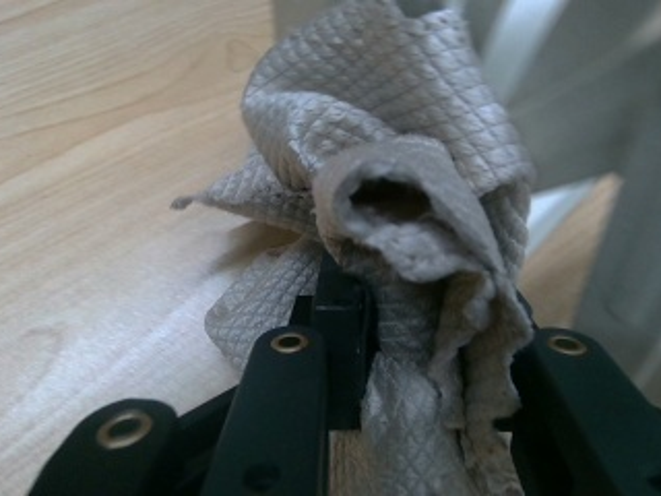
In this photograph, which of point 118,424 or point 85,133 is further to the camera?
point 85,133

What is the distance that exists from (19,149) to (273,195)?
0.092 meters

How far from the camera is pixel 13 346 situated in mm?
117

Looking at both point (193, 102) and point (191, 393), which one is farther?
point (193, 102)

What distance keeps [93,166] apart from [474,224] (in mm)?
118

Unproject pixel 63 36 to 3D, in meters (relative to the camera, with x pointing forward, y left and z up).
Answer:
(0.158, 0.091, 0.073)

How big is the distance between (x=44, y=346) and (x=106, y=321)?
0.050 ft

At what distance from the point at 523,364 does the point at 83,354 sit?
0.343 ft

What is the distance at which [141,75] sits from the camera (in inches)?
6.03

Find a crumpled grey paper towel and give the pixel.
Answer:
[385,176]

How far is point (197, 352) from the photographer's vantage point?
11.7 cm

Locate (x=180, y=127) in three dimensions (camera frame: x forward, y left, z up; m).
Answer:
(0.146, 0.047, 0.039)

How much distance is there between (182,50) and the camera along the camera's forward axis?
6.24 inches

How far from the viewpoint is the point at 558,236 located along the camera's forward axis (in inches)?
5.36

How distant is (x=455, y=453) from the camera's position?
7.9cm

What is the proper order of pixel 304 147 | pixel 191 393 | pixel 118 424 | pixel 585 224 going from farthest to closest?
1. pixel 585 224
2. pixel 191 393
3. pixel 304 147
4. pixel 118 424

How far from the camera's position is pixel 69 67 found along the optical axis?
15.3cm

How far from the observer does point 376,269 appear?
82 millimetres
